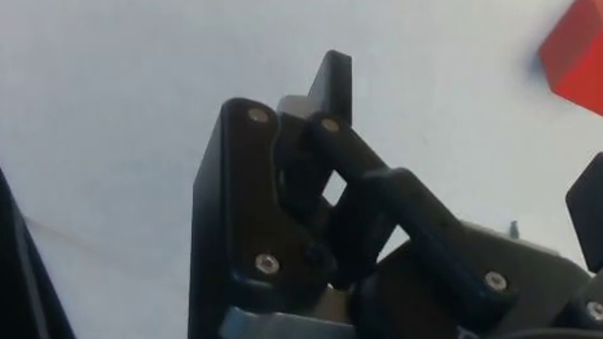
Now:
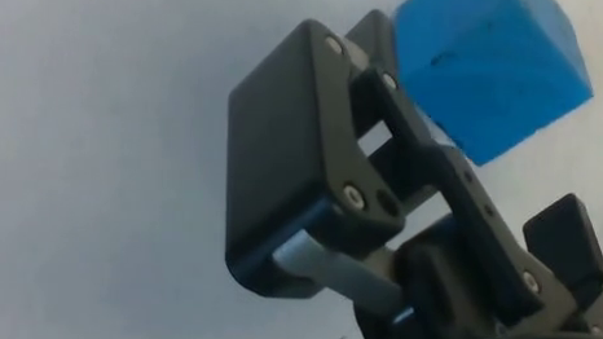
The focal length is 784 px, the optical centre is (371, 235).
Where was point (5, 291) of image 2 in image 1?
[56, 123]
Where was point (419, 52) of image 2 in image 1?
out of view
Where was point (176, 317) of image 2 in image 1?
[189, 147]
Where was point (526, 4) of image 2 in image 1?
out of view
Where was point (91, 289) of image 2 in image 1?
[124, 120]
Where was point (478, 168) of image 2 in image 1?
[418, 9]
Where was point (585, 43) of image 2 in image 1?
out of view
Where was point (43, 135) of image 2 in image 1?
out of view
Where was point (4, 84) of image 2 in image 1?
out of view
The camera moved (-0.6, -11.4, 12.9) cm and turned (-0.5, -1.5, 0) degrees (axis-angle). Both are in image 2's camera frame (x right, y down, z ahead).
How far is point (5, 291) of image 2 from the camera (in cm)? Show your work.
Same point in image 1: (56, 123)
Lens distortion: small
Without the rotation = (56, 123) rotated by (0.5, 1.5, 0) degrees = (79, 117)
Shift in y = 117 − 291 = -174 px
Pixels from centre = 117 − 235 = -118 px
Depth = (focal length × move down − pixels from centre × move ahead) / shift = (784 × (-11.4) − (-118) × 12.9) / (-174) = (-8937.6 − (-1522.2)) / (-174) = -7415.4 / (-174) = 42.6 cm
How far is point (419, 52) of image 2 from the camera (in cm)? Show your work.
Same point in image 1: out of view, so can't triangulate
Depth by eye ≈ 26.6 cm
